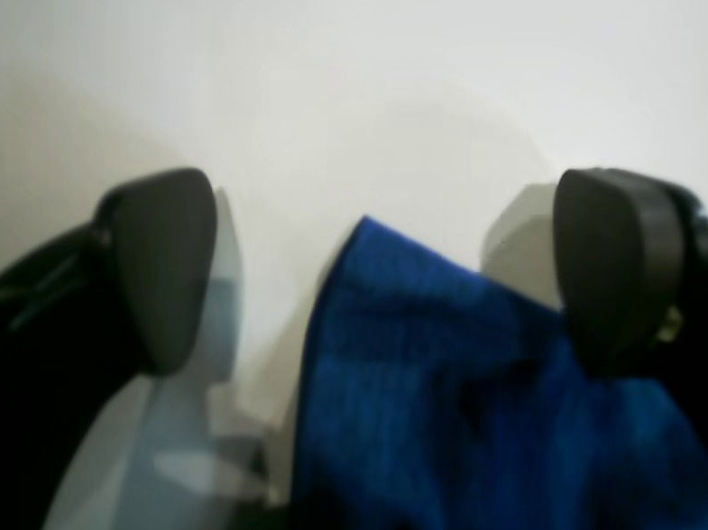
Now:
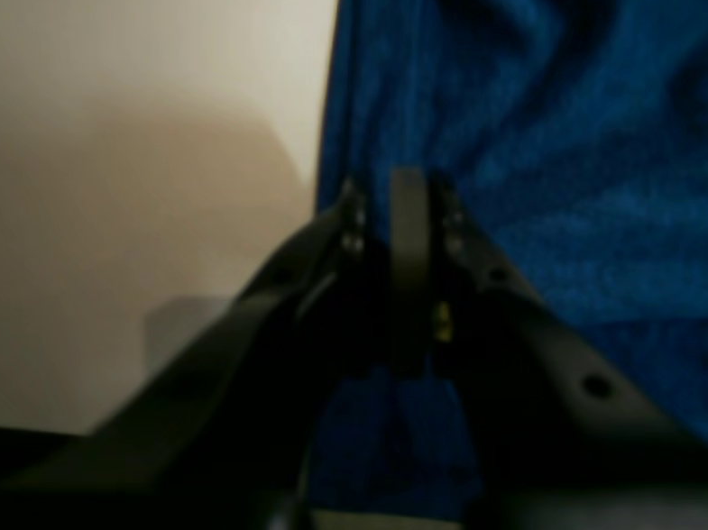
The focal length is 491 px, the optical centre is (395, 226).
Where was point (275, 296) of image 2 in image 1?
on the gripper
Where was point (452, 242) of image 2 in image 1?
on the gripper
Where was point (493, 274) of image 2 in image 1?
on the gripper
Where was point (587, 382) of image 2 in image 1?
on the gripper
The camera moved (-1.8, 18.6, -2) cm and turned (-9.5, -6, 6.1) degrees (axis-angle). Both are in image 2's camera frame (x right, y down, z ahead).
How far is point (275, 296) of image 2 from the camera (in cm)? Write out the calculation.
In image 1: it moves with the camera, so can't triangulate
Estimated depth ~ 7.9 cm
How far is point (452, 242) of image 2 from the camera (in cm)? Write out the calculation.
In image 1: it moves with the camera, so can't triangulate
Estimated depth ~ 9.3 cm
